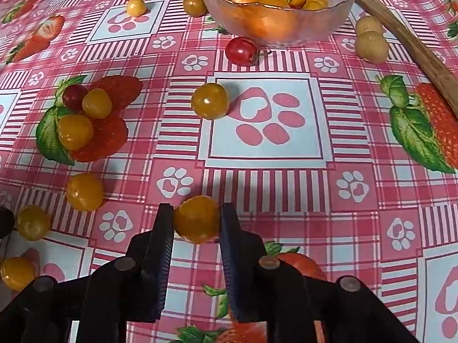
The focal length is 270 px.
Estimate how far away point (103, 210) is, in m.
0.144
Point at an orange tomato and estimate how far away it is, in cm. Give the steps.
Position in the image: (196, 218)
Edge pixels: (196, 196), (197, 244)
Size in the image = √((197 - 196)² + (244 - 196)²) = 48 px
Physical size ≈ 2.1 cm
Depth = focal length × physical size / size in the image = 270 × 2.1 / 48 = 11.8 cm
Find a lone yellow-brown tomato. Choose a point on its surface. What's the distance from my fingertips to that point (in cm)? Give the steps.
Where the fingertips would meet: pixel (196, 219), depth ≈ 12.9 cm
Lone yellow-brown tomato: pixel (210, 101), depth ≈ 15.1 cm
Forward = object depth - fingertip depth = 15.1 - 12.9 = 2.2 cm
Right of the fingertips ≈ 0.8 cm
Down from the fingertips ≈ -6.1 cm
Total distance = √(forward² + right² + down²) = √(2.2² + 0.8² + (-6.1)²) = 6.5 cm
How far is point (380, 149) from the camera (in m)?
0.134
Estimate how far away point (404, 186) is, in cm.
11.9
